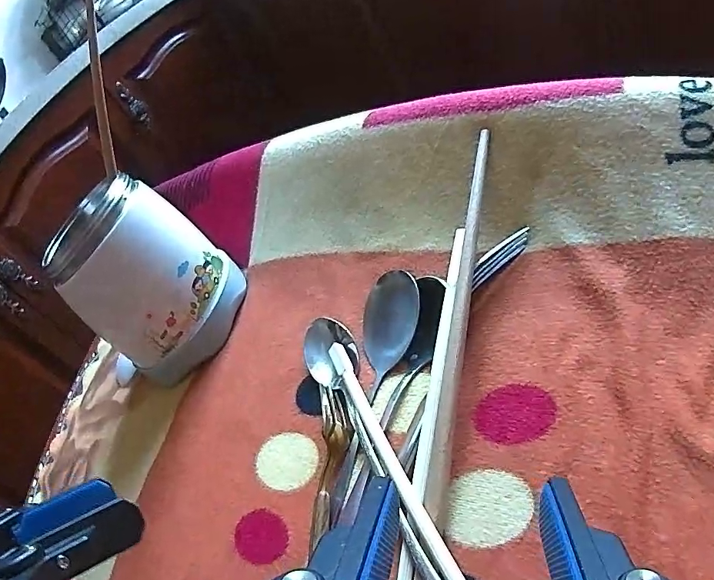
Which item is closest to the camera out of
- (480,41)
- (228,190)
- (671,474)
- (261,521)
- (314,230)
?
(671,474)

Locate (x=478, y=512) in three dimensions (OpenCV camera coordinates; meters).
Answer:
(0.045, 0.085, 0.164)

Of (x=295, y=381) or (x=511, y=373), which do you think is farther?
(x=295, y=381)

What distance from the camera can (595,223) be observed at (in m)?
0.207

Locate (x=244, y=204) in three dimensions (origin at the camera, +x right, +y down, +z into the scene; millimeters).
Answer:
(-90, -69, 365)

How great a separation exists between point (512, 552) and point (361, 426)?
0.087 m

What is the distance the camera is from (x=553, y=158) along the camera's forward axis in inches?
8.81

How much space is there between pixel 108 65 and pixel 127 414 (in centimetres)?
80.0

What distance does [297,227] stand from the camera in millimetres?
325

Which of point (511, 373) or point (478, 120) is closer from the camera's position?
point (511, 373)

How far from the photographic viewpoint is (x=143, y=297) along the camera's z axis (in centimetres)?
27.7

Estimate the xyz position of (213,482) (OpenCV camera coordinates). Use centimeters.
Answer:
(-8.5, 10.4, 24.5)

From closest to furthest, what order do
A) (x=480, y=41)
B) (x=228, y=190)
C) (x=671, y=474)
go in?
(x=671, y=474), (x=228, y=190), (x=480, y=41)

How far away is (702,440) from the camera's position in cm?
13.2

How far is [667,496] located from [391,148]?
0.783ft

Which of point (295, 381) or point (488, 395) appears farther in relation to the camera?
point (295, 381)

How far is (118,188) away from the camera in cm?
26.8

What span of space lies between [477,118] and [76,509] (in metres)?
0.290

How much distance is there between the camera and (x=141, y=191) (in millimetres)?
283

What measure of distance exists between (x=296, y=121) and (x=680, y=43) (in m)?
0.950

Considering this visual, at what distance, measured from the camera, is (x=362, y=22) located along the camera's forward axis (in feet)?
3.060

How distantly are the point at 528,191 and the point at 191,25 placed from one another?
1.036 metres

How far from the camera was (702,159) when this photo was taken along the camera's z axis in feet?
0.573
